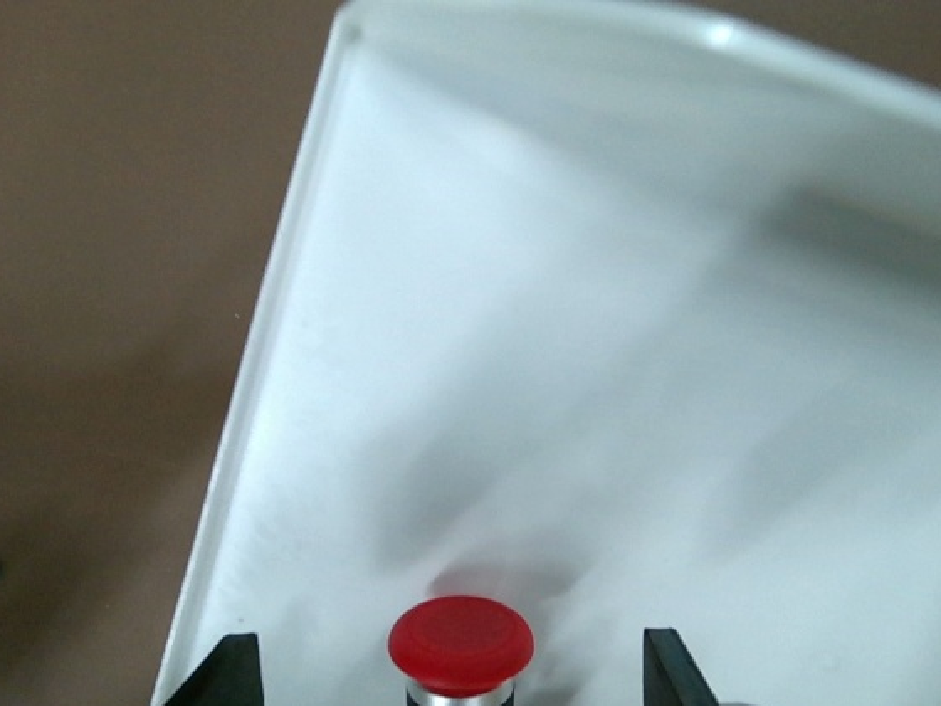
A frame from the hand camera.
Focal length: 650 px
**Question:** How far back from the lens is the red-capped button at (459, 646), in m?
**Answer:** About 0.172 m.

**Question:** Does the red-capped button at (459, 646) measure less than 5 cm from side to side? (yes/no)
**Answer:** Yes.

